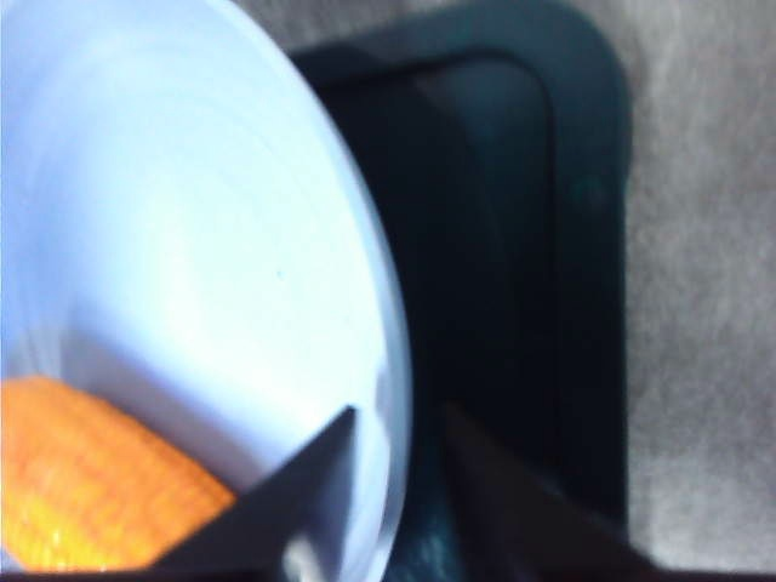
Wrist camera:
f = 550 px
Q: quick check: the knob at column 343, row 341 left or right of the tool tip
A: I can't answer that: there isn't a knob in the photo.
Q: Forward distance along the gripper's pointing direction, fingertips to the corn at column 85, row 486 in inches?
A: 0.7 in.
